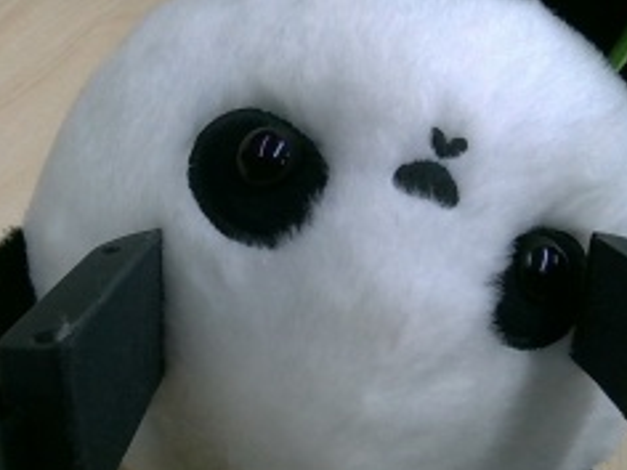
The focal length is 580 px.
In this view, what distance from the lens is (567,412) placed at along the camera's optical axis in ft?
0.292

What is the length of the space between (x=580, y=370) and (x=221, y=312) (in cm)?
5.6

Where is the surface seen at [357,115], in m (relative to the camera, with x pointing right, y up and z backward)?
(0.007, 0.019, -0.091)

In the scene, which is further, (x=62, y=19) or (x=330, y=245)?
(x=62, y=19)

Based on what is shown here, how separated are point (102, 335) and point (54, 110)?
0.557 ft

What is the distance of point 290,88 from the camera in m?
0.094

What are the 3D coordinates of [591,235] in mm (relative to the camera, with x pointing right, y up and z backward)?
(41, 0, -85)

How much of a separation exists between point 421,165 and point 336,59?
0.022m

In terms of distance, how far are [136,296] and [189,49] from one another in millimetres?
46

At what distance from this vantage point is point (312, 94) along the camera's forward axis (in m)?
0.093

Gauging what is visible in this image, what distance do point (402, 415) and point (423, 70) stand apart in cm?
5.5

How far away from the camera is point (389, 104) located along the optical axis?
9.0 cm

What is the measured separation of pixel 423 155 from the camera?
91 millimetres

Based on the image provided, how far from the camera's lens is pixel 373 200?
0.301 feet

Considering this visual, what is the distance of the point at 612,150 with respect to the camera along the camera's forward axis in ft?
0.280

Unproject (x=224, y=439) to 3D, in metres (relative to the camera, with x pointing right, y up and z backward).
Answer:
(-0.013, -0.031, -0.088)

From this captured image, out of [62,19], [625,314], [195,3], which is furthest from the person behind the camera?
[62,19]

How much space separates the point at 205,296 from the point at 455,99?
4.9 centimetres

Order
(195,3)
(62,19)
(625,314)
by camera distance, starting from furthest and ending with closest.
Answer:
(62,19)
(195,3)
(625,314)

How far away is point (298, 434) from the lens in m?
0.093

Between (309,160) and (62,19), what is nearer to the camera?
(309,160)

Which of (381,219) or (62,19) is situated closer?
(381,219)

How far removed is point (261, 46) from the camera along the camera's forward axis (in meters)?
0.096
